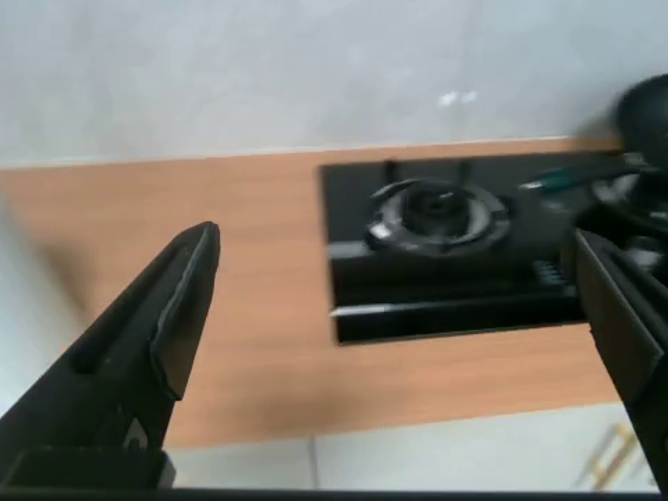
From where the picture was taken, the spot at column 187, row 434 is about 40.9 centimeters away.
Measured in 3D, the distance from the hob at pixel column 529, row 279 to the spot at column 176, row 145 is 63.7 centimeters.
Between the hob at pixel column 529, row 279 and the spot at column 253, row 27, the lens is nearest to the hob at pixel column 529, row 279.
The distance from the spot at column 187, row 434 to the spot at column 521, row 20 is 77.6 centimeters.
